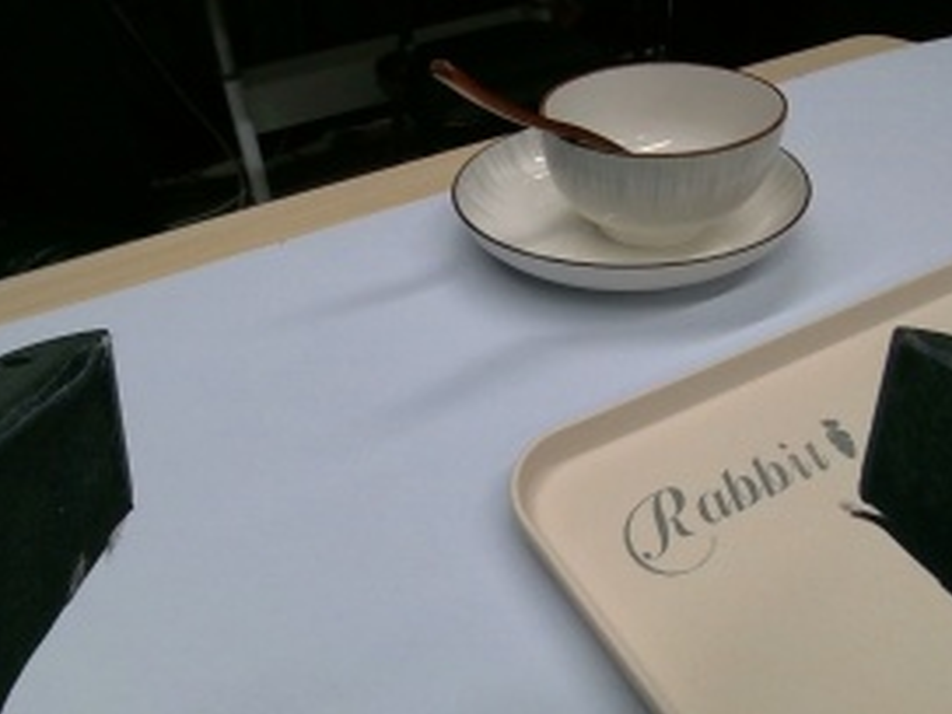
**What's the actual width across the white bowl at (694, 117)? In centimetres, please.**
10.5 centimetres

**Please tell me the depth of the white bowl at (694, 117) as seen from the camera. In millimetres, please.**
403 millimetres

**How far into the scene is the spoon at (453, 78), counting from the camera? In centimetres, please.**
29.1 centimetres

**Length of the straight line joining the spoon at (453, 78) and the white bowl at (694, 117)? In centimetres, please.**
17.3 centimetres

